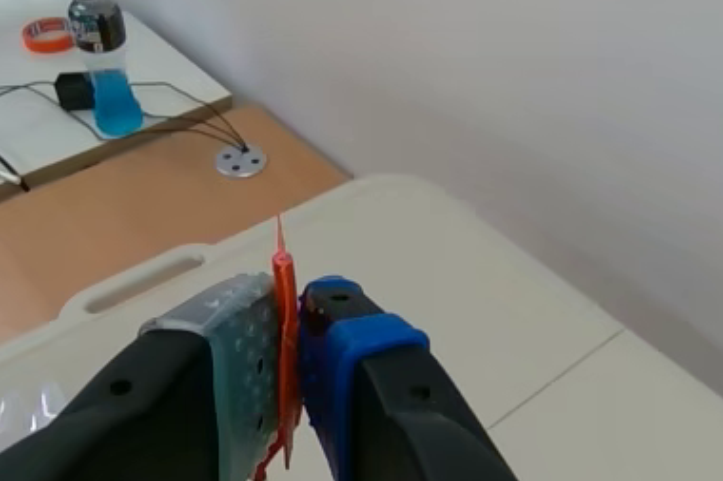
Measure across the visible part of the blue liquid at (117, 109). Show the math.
Actual span: about 9.5 cm
Edges: (115, 70), (119, 136)
Span in pixels = sqrt((119 - 115)^2 + (136 - 70)^2) = 66 px
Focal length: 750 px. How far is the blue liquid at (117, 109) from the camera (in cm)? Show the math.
Depth = focal length * actual span / span in pixels = 750 * 9.5 / 66 = 108.0 cm
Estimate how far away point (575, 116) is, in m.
0.71
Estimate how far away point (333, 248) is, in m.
0.64
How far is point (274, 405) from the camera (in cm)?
12.7
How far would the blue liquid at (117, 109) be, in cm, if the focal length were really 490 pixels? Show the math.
Depth = focal length * actual span / span in pixels = 490 * 9.5 / 66 = 70.5 cm
